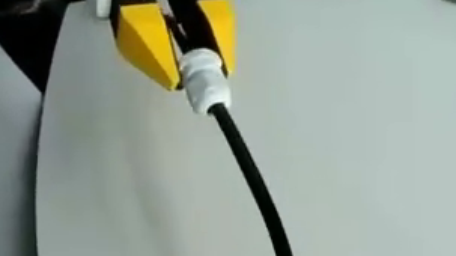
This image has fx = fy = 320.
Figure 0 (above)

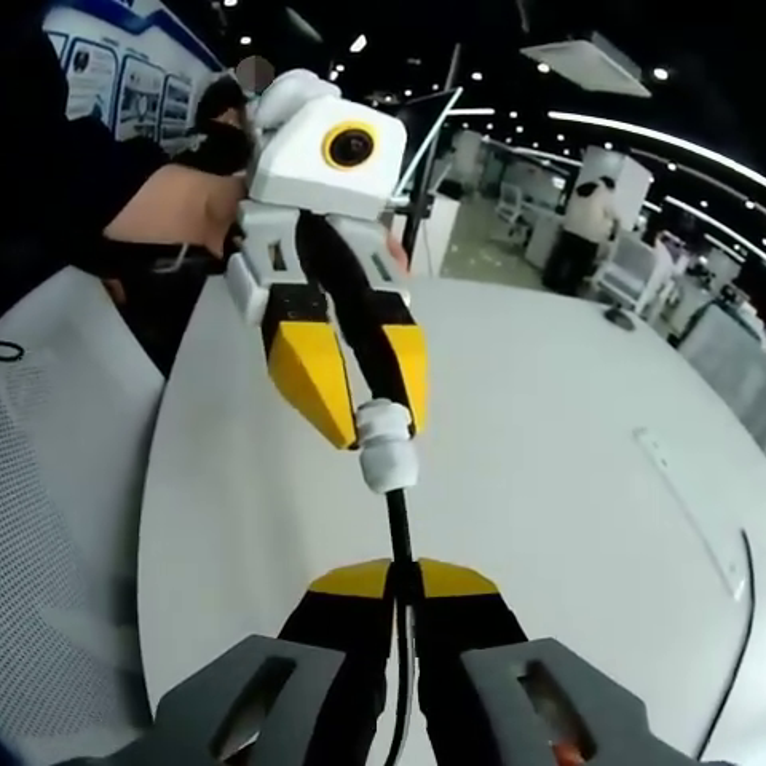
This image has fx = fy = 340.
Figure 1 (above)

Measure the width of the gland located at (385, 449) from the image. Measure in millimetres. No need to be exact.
About 18 millimetres.
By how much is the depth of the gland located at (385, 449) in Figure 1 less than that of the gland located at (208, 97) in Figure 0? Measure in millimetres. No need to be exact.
27 millimetres.
